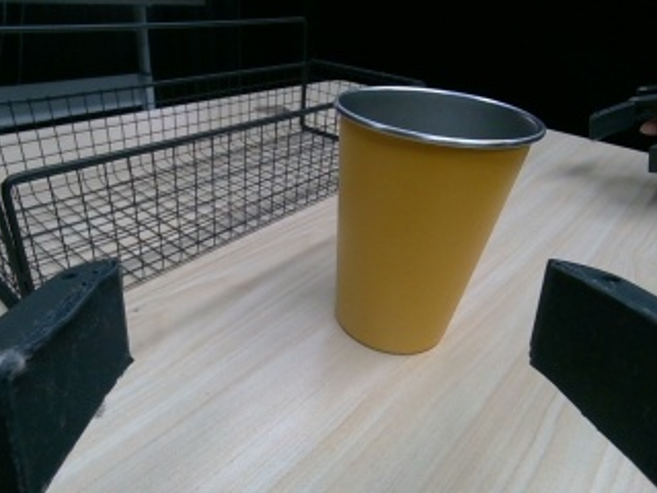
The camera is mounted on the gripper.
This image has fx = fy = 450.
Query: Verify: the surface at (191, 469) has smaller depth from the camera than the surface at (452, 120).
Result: Yes.
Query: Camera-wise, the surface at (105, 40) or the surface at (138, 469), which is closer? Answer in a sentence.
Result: The surface at (105, 40) and the surface at (138, 469) differ in depth, and the closer of them is the surface at (138, 469).
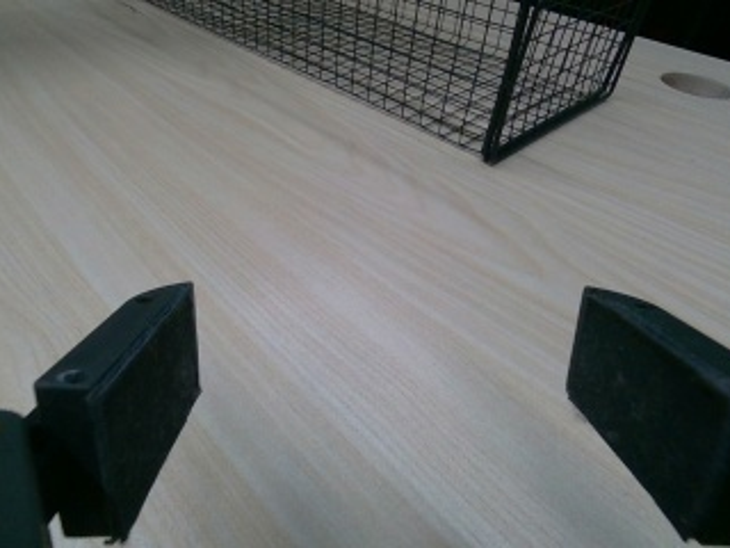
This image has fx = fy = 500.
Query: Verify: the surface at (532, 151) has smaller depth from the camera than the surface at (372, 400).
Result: No.
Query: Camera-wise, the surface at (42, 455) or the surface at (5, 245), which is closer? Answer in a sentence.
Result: The surface at (42, 455) and the surface at (5, 245) differ in depth, and the closer of them is the surface at (42, 455).
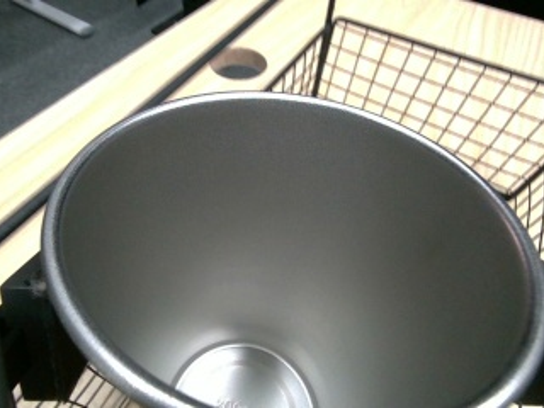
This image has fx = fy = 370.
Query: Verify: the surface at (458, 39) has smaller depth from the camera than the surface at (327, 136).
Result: No.
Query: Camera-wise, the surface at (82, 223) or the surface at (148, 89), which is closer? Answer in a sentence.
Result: The surface at (82, 223) and the surface at (148, 89) differ in depth, and the closer of them is the surface at (82, 223).
